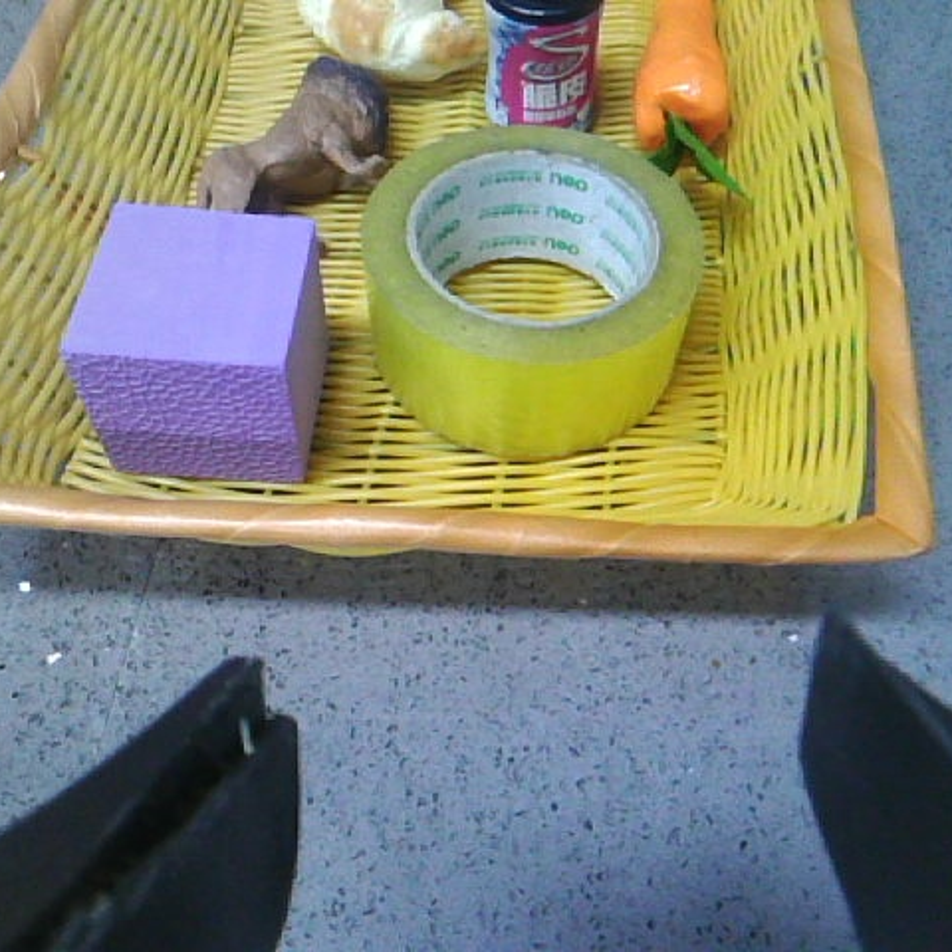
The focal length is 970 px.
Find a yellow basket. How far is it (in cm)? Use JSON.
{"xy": [788, 417], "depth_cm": 30.7}
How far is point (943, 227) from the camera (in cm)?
40.8
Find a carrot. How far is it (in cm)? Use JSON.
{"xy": [681, 78], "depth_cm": 38.4}
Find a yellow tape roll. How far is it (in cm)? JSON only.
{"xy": [518, 387], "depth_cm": 29.1}
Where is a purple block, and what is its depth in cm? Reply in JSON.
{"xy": [197, 336], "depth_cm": 27.1}
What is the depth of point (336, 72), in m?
0.391
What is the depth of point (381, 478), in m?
0.319
